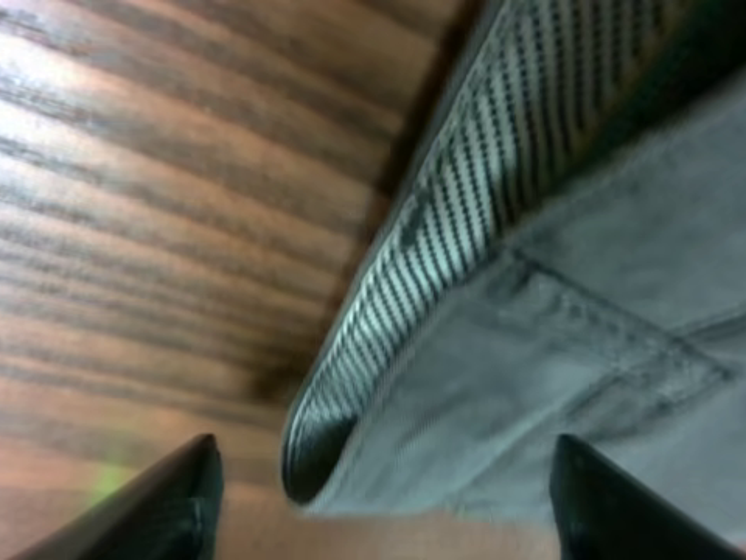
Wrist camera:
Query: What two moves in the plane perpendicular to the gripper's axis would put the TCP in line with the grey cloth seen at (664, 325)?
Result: right 5.2 cm, up 2.3 cm
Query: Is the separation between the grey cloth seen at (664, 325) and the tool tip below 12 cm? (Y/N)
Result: Y
